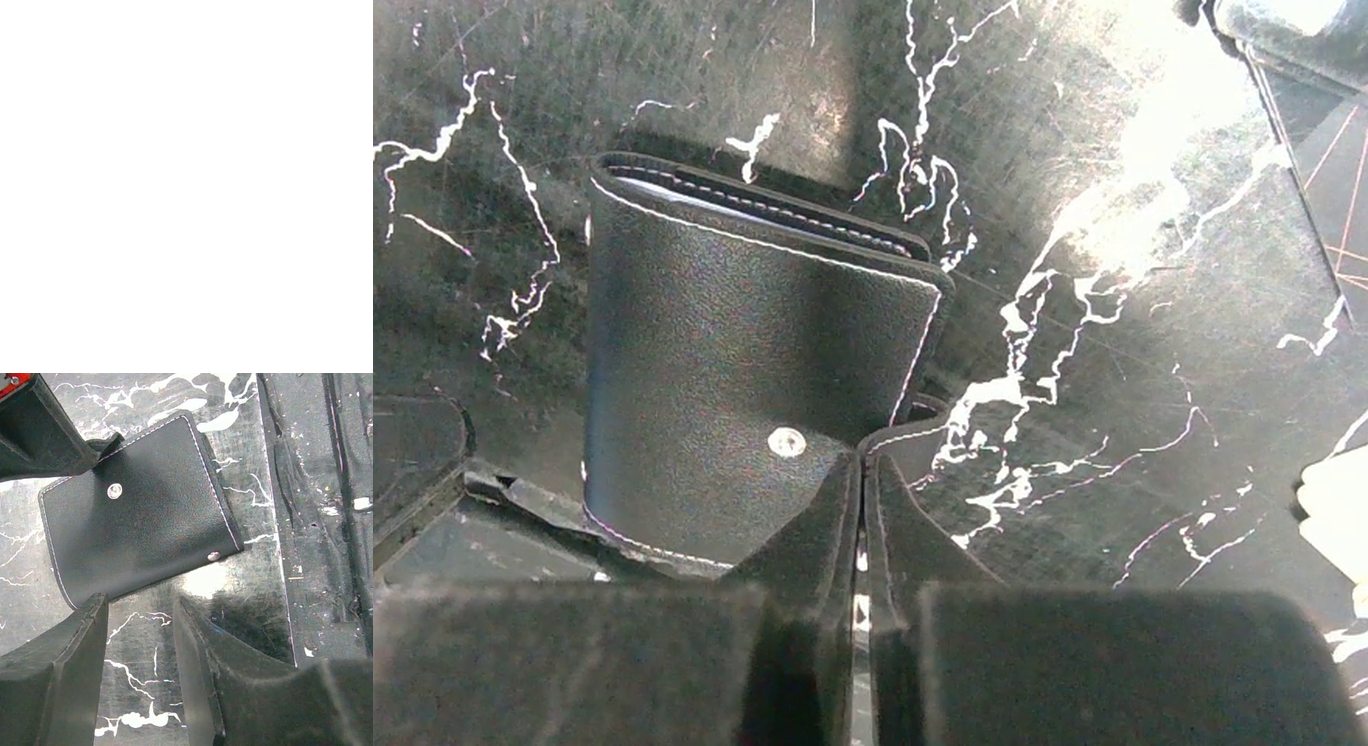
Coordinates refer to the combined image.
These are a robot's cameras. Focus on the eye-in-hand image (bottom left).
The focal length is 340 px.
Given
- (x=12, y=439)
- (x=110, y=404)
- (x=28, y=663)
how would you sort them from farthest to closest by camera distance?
(x=110, y=404) → (x=12, y=439) → (x=28, y=663)

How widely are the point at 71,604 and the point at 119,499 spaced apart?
6.7 centimetres

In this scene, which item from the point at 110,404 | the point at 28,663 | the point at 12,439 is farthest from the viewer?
the point at 110,404

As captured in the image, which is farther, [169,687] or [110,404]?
[110,404]

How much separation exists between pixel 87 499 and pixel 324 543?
0.128m

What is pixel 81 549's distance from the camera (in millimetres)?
184

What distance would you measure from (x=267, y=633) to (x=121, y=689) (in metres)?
0.090

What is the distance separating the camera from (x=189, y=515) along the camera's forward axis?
16.8 centimetres

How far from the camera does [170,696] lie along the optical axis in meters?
0.186

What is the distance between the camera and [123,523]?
17.8 cm

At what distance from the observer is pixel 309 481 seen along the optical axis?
18.6 cm

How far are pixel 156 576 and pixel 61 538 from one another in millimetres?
61

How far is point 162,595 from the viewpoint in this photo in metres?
0.191

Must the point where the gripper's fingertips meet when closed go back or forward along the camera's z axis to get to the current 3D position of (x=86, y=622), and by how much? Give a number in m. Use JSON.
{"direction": "back", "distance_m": 0.045}

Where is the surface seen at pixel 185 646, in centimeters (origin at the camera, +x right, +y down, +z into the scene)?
(0.0, 2.7, 10.5)

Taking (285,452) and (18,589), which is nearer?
(285,452)

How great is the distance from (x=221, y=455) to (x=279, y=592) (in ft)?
0.259

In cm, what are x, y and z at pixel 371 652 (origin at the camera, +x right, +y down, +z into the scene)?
(8.8, 4.5, 17.2)

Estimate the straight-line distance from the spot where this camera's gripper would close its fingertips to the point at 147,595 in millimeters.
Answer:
46

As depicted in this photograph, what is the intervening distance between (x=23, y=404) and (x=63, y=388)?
0.118 meters

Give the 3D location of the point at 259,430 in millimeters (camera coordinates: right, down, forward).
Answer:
(37, -68, 182)

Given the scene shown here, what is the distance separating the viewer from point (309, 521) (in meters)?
0.185

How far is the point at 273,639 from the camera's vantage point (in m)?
0.174

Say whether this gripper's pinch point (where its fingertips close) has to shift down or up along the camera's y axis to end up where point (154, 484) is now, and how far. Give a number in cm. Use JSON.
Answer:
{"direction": "up", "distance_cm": 5.8}

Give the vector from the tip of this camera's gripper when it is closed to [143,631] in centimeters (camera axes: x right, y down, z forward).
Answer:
(-0.3, 2.2, 4.5)

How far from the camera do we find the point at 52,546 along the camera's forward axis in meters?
0.190
